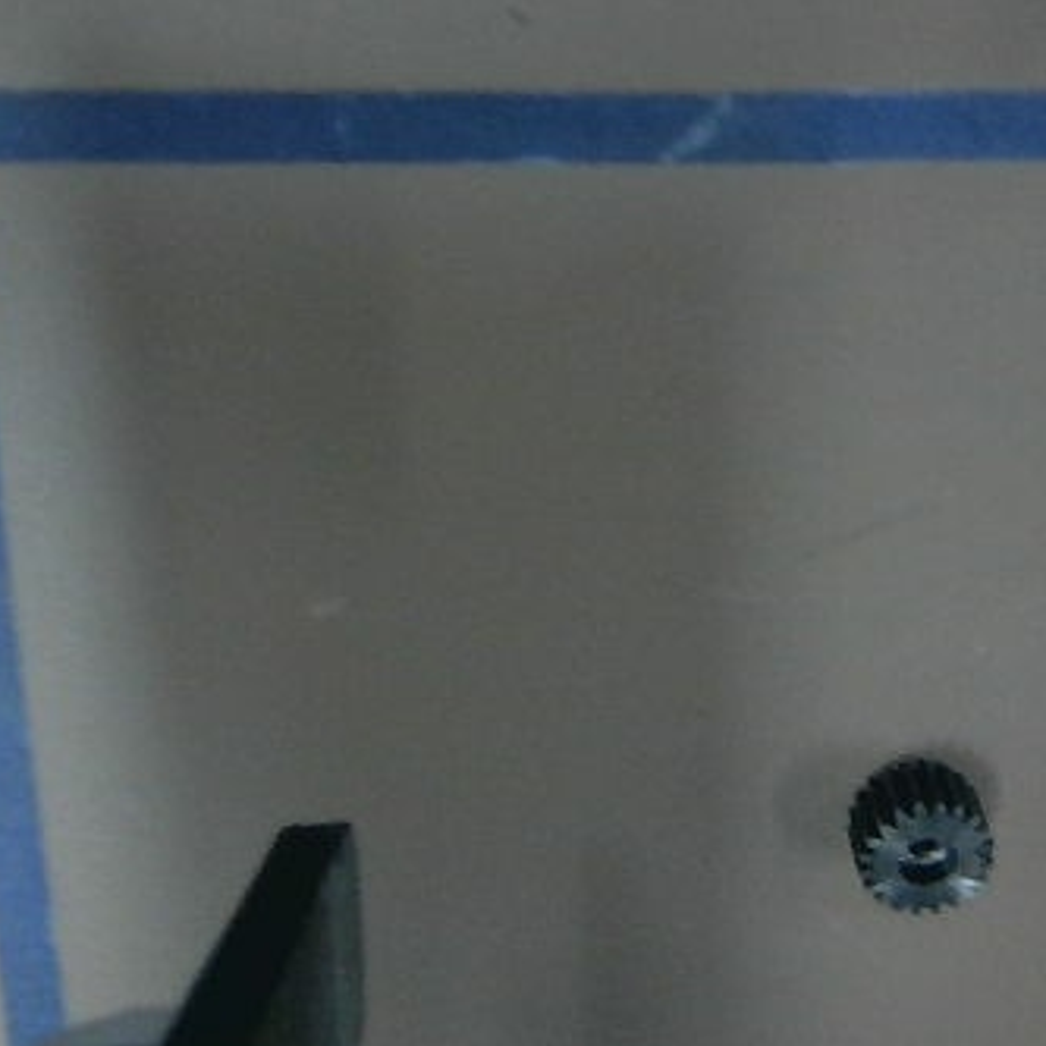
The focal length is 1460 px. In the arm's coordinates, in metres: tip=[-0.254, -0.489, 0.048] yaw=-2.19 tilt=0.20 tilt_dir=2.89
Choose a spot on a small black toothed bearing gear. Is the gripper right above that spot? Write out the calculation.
Small black toothed bearing gear: at (918, 837)
Going straight down, the gripper lands at: (732, 580)
Offset right in the picture ~ 0.028 m
Offset up in the picture ~ -0.040 m
Picture right, in the arm's axes = (cos(yaw), sin(yaw)) = (cos(-2.19), sin(-2.19)) = (-0.580, -0.814)
Picture up, in the arm's axes = (-sin(yaw), cos(yaw)) = (0.814, -0.580)
Move = offset right * picture right + offset up * picture up = 0.028 * (-0.580, -0.814) + (-0.040) * (0.814, -0.580) = (-0.049, 0.000) m
Goal = tip + move = (-0.254, -0.489) + (-0.049, 0.000) = (-0.303, -0.489) m
Distance to move = sqrt((-0.049)**2 + 0.000**2) = 0.049 m
Lined up (within 0.02 m)? 0.049 >= 0.02, so no
